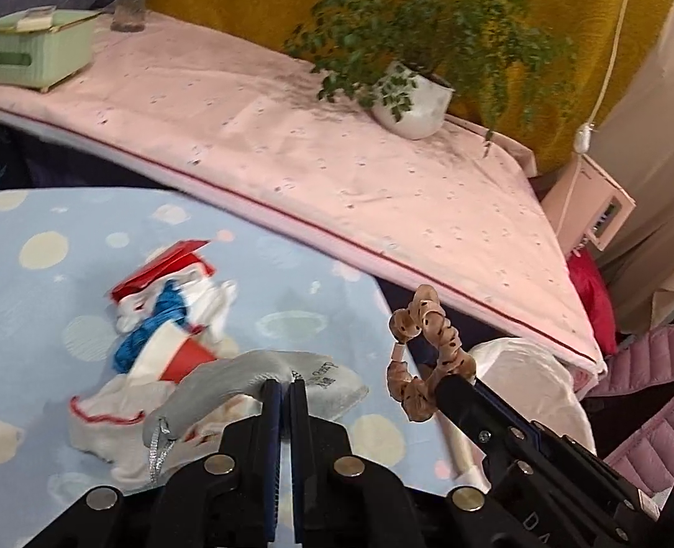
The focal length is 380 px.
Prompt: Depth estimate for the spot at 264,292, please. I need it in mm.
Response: 371 millimetres.

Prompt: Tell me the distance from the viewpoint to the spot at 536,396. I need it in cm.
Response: 46.6 centimetres.

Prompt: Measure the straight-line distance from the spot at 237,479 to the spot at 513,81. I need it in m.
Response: 1.031 metres.

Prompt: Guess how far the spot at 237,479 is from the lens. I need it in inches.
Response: 2.9 inches.

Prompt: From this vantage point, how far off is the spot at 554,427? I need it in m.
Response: 0.443 metres.

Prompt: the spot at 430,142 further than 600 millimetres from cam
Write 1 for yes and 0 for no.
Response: 1

